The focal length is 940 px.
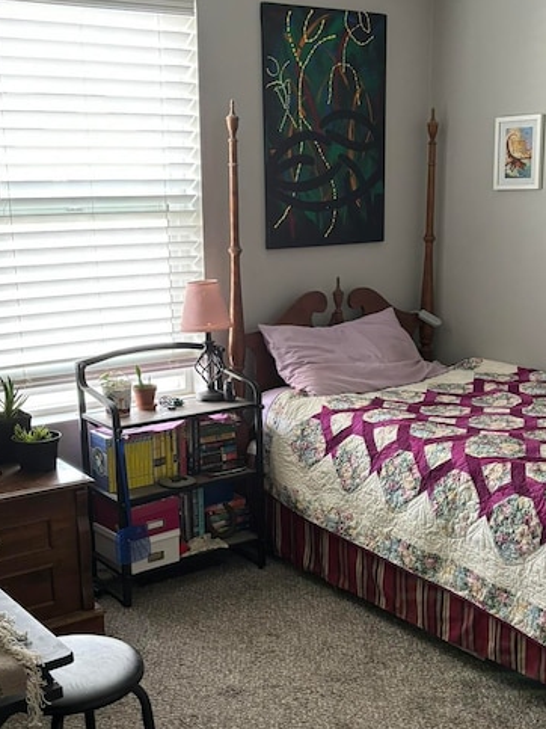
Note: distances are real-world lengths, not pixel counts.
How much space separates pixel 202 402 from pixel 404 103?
5.90ft

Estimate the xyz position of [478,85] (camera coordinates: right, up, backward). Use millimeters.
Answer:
(933, 1260, -4364)

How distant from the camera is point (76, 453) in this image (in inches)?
149

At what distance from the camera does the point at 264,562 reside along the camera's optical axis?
12.5ft

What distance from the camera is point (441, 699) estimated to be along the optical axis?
9.20ft

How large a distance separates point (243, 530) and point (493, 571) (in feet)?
4.36

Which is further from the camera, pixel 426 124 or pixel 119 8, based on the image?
pixel 426 124

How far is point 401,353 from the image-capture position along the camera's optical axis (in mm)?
4248

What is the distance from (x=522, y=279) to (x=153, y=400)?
70.0 inches

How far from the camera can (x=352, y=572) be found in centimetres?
347

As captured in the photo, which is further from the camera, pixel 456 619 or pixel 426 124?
pixel 426 124

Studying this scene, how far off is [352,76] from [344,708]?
2787mm

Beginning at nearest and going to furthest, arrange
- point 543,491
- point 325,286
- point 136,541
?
point 543,491 < point 136,541 < point 325,286

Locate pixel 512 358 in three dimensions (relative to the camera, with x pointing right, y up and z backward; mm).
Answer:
(1104, 25, -4367)

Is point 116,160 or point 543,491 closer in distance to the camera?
point 543,491

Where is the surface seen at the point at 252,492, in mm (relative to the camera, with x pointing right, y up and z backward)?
(-85, -534, -3888)

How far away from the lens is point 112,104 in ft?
12.1

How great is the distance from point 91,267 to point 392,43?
1.81 metres

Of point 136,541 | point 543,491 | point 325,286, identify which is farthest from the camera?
point 325,286

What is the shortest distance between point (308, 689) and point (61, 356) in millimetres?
1617

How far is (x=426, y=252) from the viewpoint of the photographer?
4.60 meters

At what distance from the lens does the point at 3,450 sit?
130 inches

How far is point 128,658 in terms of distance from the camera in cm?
198
